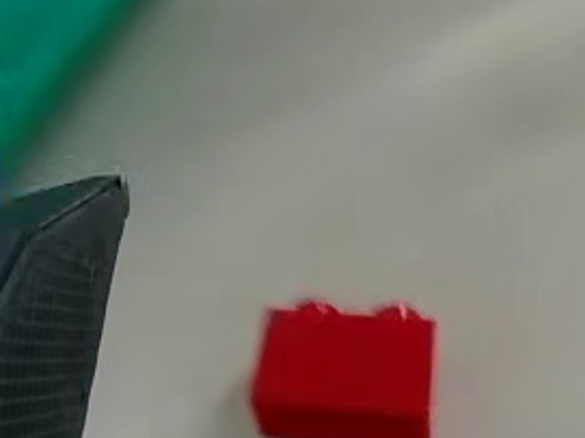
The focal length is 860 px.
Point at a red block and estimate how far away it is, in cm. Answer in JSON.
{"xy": [344, 376], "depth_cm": 14.9}
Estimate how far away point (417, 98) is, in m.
0.207
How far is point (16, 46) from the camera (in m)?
0.190
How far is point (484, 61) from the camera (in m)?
0.214
